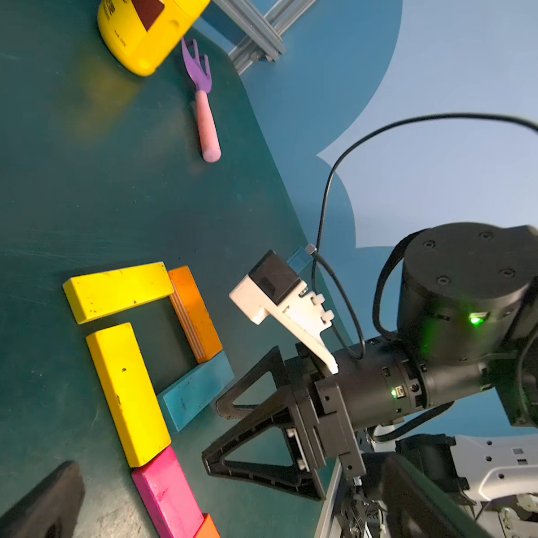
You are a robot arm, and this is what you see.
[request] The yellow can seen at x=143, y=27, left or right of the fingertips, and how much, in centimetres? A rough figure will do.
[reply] Something like 8 cm left.
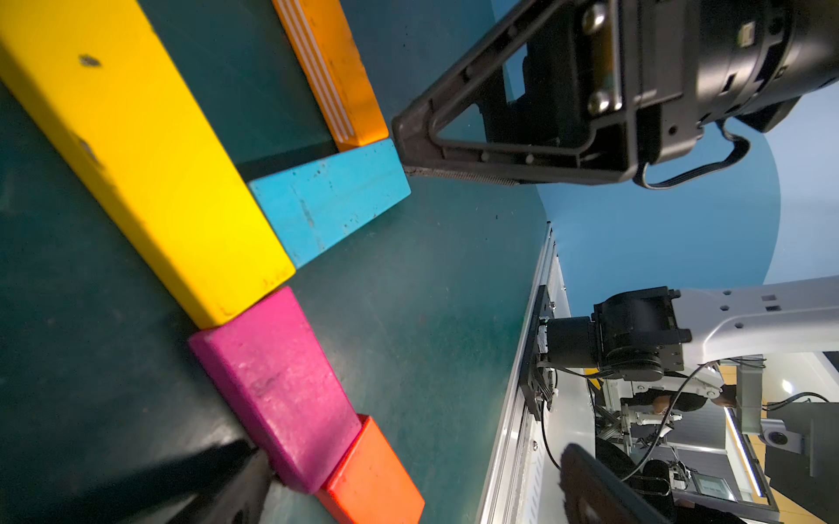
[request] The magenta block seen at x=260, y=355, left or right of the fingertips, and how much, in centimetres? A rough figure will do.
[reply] Something like 5 cm left.
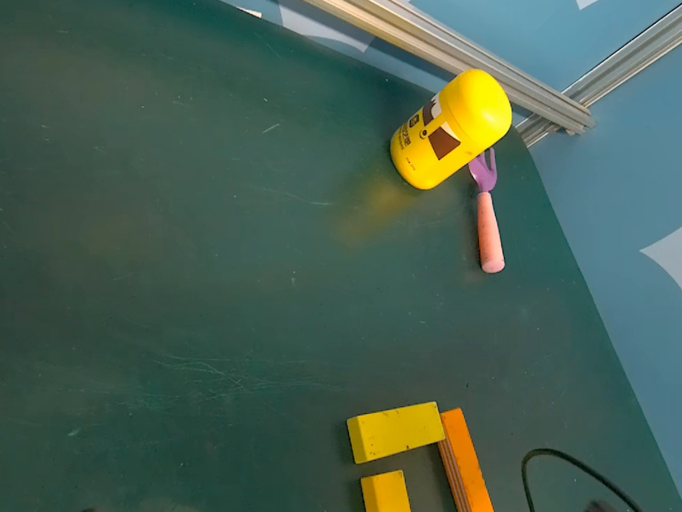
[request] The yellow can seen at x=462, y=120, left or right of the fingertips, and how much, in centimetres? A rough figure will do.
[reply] Something like 11 cm right.
